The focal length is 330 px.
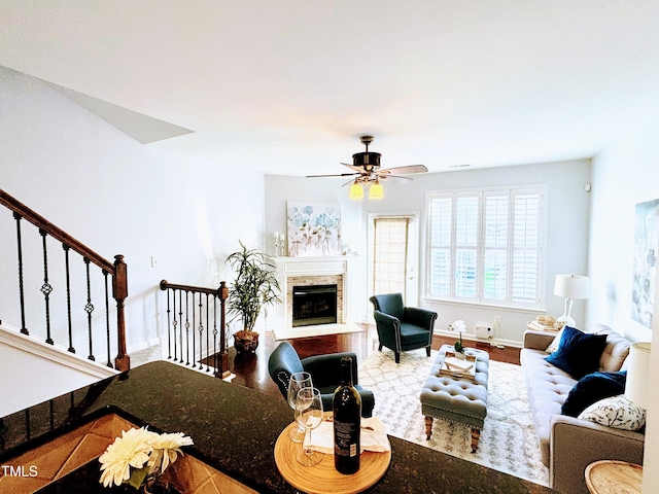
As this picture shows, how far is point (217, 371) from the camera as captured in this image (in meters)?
3.64

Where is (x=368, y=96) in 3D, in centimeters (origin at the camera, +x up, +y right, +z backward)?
(106, 27, -230)

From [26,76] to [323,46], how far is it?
274 centimetres

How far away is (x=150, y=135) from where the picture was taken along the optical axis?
136 inches

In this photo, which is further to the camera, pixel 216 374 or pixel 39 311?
pixel 216 374

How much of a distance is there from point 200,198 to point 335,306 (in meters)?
2.97

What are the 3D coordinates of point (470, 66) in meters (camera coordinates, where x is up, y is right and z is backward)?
(1.04, 0.81, -1.89)

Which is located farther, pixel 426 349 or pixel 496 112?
pixel 426 349

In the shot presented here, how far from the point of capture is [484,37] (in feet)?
5.28

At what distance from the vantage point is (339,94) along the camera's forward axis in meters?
2.27

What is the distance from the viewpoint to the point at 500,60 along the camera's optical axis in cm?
182

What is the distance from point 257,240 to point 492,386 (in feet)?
12.8

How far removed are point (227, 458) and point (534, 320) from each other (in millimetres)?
4869

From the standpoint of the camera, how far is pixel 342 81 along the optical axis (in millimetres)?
2082

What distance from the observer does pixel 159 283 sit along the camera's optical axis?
3.88 metres

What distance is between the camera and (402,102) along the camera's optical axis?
7.89 ft

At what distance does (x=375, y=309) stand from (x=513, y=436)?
217 centimetres

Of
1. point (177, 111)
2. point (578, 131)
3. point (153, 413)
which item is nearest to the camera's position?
point (153, 413)

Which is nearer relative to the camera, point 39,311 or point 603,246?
point 39,311

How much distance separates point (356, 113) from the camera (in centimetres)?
264

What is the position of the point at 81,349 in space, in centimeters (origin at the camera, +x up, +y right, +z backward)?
(-98, -237, -314)

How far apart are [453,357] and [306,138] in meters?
2.72

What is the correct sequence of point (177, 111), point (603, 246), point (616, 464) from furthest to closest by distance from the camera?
point (603, 246) > point (177, 111) > point (616, 464)
